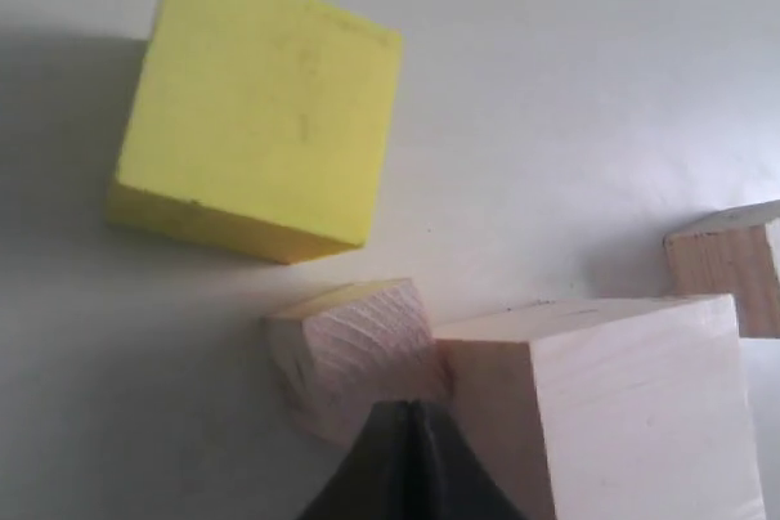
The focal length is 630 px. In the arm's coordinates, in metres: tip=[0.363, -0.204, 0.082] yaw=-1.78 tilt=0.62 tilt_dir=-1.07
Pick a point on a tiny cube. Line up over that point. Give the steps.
Tiny cube: at (354, 354)
Going straight down, the gripper lands at: (296, 398)
Error right in the picture ≈ 0.012 m
Error up in the picture ≈ 0.013 m
Picture right, in the arm's axes = (cos(yaw), sin(yaw)) = (cos(-1.78), sin(-1.78)) = (-0.208, -0.978)
Picture up, in the arm's axes = (-sin(yaw), cos(yaw)) = (0.978, -0.208)
Move = error right × picture right + error up × picture up = 0.012 × (-0.208, -0.978) + 0.013 × (0.978, -0.208) = (0.010, -0.014) m
Target = tip + move = (0.363, -0.204) + (0.010, -0.014) = (0.373, -0.218) m
Distance to move = √(0.010² + (-0.014)²) = 0.017 m
Lined up already (within 0.02 m)? 0.017 < 0.02, so yes
